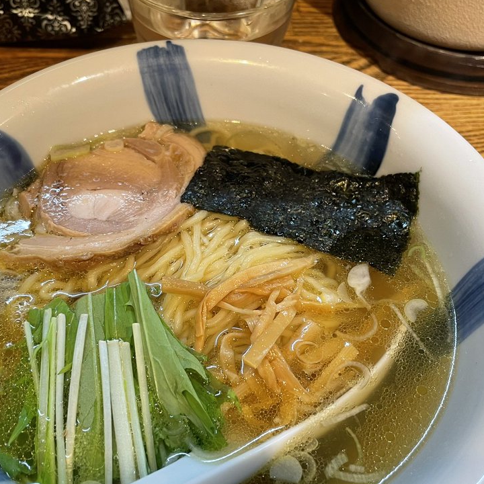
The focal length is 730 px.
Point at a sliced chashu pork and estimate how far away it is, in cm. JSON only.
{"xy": [107, 200], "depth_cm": 28.1}
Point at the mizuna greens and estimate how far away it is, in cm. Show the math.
Pixel: (107, 396)
Edge pixels: (12, 476), (172, 334)
Size in the image = √((172 - 12)² + (476 - 334)²) = 214 px
True size ≈ 6.7 cm
Depth = focal length × true size / size in the image = 730 × 6.7 / 214 = 22.9 cm
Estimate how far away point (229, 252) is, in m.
0.272
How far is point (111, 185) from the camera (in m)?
0.283
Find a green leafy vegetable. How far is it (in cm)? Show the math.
Pixel: (179, 374)
Edge pixels: (130, 273), (219, 448)
Size in the image = √((219 - 130)² + (448 - 273)²) = 196 px
True size ≈ 6.2 cm
Depth = focal length × true size / size in the image = 730 × 6.2 / 196 = 23.1 cm
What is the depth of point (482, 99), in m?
0.344
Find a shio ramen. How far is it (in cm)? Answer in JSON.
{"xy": [196, 323], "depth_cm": 24.5}
